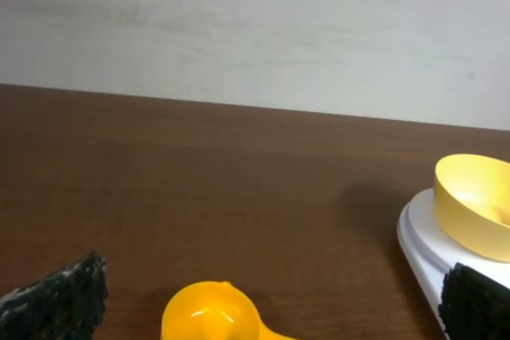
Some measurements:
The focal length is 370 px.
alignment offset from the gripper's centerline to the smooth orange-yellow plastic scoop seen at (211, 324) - left: 4 centimeters, down: 13 centimeters
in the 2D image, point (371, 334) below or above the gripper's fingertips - below
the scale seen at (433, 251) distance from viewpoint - 32 centimeters
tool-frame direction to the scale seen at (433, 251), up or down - down
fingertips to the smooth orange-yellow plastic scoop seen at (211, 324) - 16 centimeters
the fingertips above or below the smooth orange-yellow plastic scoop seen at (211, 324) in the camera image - above
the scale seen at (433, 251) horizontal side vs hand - right
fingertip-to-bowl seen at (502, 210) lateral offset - right: 23 centimeters
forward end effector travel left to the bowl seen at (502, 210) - 24 centimeters
